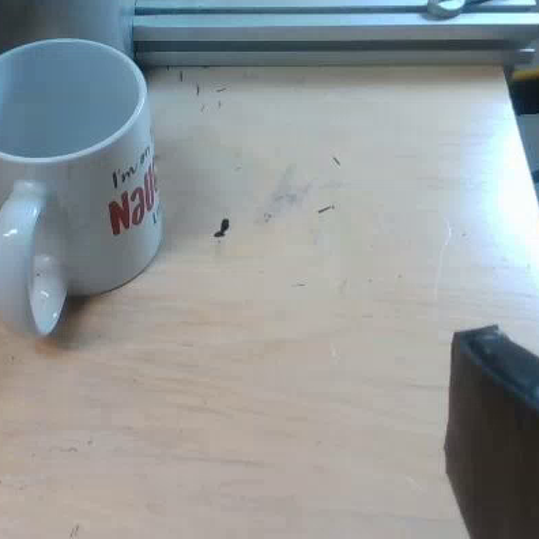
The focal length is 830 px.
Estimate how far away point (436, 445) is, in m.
0.354
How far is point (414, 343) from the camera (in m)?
0.388
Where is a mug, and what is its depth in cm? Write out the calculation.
Location: (55, 113)
Endpoints: (40, 41), (90, 293)
Span in pixels = sqrt((90 - 40)**2 + (293 - 41)**2) = 257 px
Real span ~ 12.2 cm
Depth = focal length * real span / span in pixels = 830 * 12.2 / 257 = 39.4 cm
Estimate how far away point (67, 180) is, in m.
0.346
